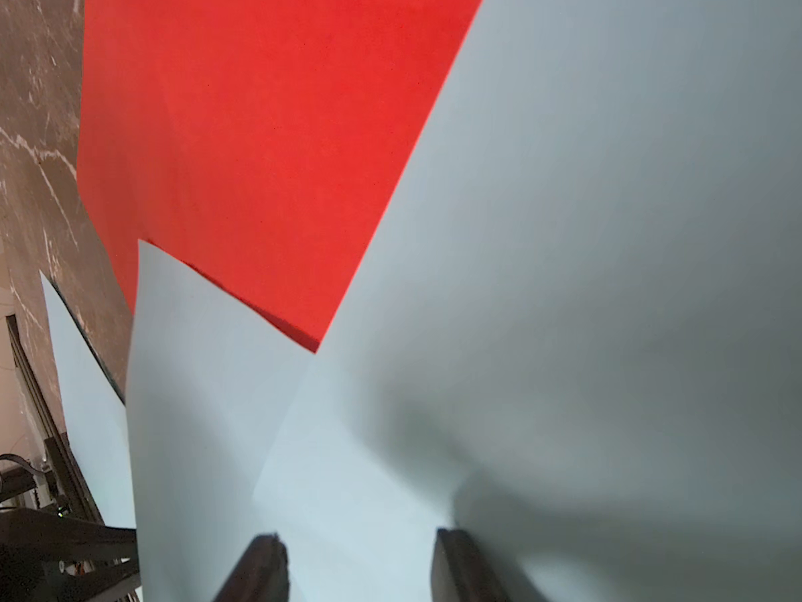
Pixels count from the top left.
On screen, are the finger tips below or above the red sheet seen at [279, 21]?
Below.
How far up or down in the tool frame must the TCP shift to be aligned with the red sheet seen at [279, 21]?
Up 9.5 cm.
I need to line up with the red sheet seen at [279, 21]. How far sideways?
Left 1.9 cm.
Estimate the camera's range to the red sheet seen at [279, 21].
10.4 cm.
